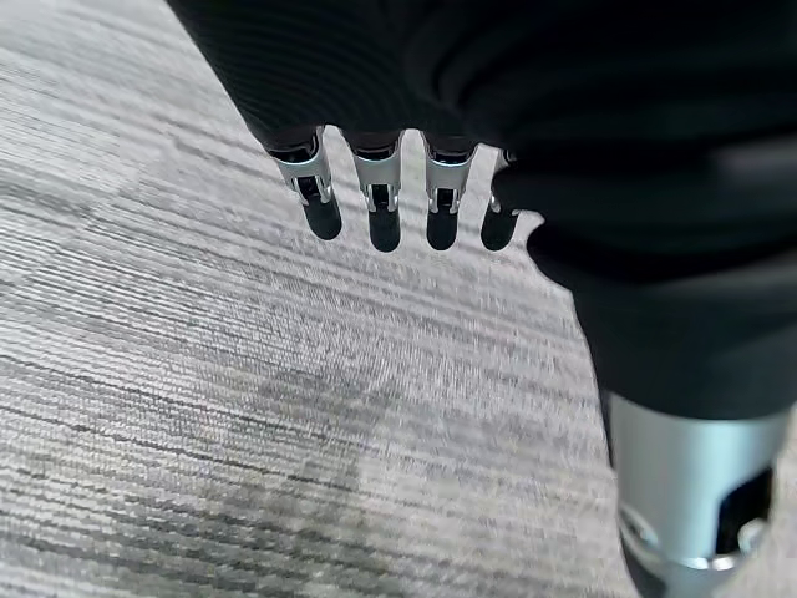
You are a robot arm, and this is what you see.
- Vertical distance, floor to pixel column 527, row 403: 0.0 inches
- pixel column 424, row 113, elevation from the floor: 8.3 inches
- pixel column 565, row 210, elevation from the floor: 8.5 inches
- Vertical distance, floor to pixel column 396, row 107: 8.3 inches
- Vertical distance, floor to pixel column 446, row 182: 6.6 inches
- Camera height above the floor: 9.5 inches
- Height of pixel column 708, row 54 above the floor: 9.4 inches
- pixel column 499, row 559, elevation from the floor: 0.0 inches
